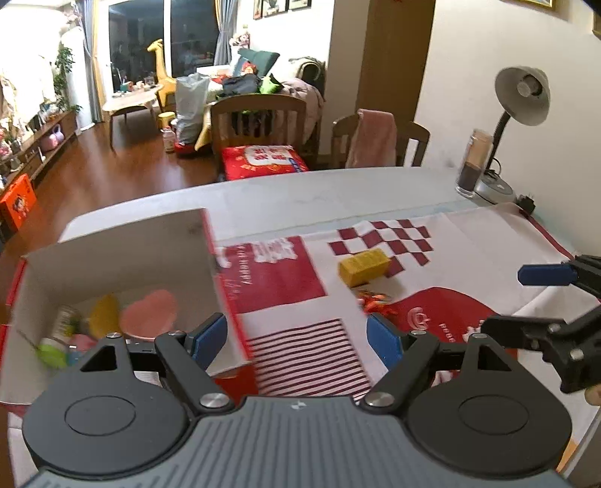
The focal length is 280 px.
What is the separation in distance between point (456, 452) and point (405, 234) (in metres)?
0.480

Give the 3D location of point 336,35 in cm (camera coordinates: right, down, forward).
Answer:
(28.0, -155.8, 158.2)

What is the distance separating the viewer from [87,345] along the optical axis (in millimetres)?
252

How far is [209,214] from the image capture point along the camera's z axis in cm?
49.6

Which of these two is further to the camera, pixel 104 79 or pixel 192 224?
pixel 104 79

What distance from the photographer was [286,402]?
58 millimetres

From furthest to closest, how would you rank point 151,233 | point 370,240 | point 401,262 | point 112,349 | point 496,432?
point 370,240 → point 401,262 → point 151,233 → point 112,349 → point 496,432

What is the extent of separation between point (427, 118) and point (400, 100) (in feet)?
4.387

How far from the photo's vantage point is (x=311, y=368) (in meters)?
0.298

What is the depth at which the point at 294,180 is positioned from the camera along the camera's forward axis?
0.600 m

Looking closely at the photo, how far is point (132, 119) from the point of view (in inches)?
127.16

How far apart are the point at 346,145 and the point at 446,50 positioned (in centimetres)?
64.2

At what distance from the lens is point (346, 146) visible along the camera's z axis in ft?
3.389

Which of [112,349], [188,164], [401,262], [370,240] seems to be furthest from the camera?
[188,164]

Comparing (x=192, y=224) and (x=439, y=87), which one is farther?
(x=439, y=87)

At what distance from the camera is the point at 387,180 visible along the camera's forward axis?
2.095 feet

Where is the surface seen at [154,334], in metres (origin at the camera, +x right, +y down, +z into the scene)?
(-0.155, 0.090, 0.270)

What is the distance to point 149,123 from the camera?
3.053 metres

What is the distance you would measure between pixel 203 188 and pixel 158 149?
2417 millimetres

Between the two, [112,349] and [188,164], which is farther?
[188,164]

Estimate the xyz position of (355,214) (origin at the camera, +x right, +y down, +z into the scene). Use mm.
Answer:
(109, -71, 524)

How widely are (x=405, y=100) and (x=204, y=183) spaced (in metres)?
1.872

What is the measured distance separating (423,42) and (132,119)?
3770 mm
